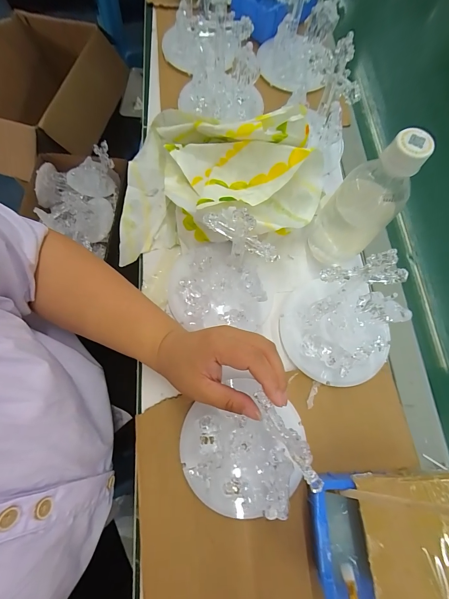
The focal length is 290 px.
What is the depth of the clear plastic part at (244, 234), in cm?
30.6
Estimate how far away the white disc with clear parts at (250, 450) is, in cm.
29.5
